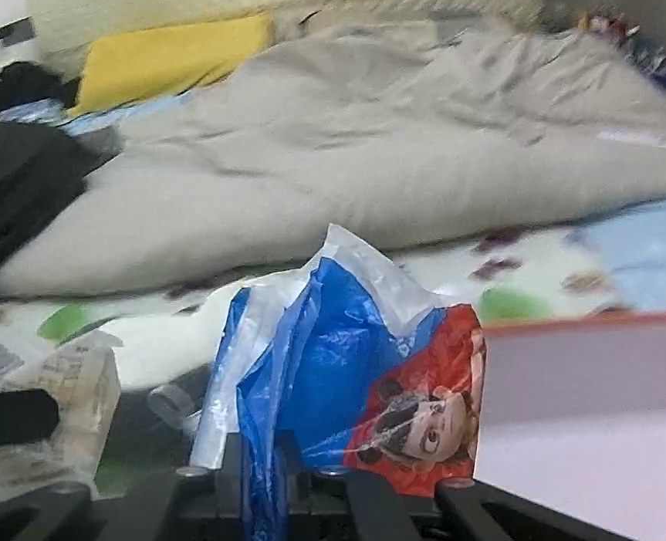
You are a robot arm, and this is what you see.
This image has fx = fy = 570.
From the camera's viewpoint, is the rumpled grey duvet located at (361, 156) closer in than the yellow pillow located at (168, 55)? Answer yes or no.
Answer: Yes
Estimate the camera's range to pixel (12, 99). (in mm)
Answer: 1712 millimetres
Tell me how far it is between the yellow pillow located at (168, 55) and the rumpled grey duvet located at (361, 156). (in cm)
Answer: 115.0 centimetres
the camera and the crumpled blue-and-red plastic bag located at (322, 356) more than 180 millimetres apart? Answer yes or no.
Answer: No
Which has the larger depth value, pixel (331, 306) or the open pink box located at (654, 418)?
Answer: The open pink box located at (654, 418)
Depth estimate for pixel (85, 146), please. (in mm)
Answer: 1092 millimetres
